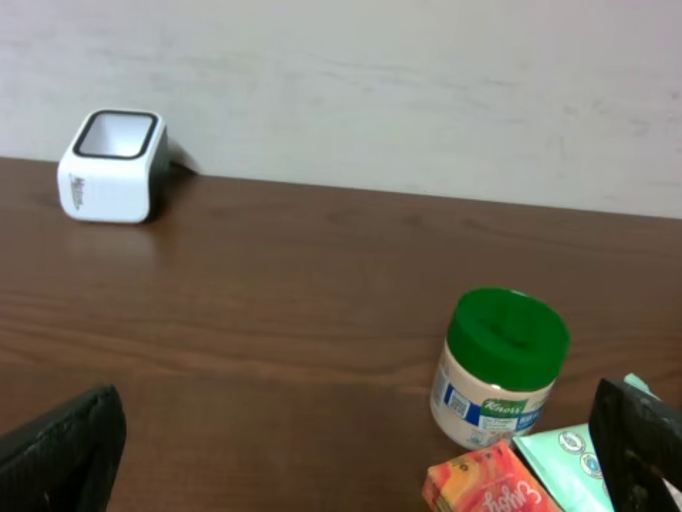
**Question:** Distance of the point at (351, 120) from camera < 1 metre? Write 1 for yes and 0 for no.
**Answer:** 1

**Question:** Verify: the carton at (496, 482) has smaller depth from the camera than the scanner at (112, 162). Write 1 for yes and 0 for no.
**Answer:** 1

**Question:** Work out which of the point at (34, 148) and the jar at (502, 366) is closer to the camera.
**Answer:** the jar at (502, 366)

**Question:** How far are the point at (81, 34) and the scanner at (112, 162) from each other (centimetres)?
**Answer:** approx. 19 centimetres

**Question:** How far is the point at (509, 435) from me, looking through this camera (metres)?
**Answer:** approx. 0.27 metres

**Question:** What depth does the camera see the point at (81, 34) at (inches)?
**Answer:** approx. 21 inches

